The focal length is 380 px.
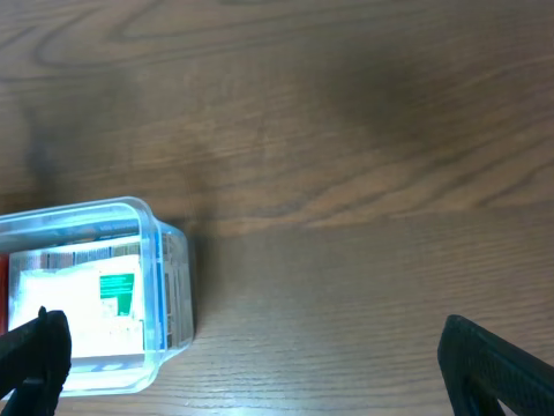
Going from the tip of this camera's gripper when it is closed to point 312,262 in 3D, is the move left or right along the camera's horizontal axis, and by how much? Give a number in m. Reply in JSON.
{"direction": "right", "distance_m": 0.036}

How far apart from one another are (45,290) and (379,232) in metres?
0.289

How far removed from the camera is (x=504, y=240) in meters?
0.308

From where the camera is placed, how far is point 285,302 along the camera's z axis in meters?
0.327

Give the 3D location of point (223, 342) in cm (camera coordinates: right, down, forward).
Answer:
(-4.8, 11.9, 32.9)

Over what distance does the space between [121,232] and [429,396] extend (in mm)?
284

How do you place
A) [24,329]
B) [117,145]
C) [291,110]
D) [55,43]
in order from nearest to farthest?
[24,329] < [291,110] < [117,145] < [55,43]

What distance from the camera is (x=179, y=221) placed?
35.8 centimetres

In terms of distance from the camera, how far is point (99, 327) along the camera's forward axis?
0.293 metres

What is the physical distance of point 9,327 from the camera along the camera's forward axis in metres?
0.310

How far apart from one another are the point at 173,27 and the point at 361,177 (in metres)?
0.260

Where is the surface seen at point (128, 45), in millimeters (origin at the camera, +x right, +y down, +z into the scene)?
(-165, -180, 405)

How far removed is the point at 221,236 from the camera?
0.348m

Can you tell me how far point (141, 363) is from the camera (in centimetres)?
28.9

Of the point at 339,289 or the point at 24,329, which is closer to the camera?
the point at 24,329

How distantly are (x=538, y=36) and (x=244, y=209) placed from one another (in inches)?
11.66

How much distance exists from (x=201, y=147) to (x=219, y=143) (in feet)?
0.063

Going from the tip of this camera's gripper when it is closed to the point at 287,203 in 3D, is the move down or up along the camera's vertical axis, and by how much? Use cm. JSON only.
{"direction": "up", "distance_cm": 3.8}

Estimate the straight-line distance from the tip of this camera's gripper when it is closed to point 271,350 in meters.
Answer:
0.243

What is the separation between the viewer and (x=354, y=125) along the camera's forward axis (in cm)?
34.6

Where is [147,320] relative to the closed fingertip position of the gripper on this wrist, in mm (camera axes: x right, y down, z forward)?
(-90, 48, 175)

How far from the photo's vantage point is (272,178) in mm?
350

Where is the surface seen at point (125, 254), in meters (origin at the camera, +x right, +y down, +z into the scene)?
(-0.125, 0.038, 0.300)

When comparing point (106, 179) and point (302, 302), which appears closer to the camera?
point (302, 302)

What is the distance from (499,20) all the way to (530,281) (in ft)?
0.745

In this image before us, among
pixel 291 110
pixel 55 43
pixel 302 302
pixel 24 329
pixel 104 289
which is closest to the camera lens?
pixel 24 329
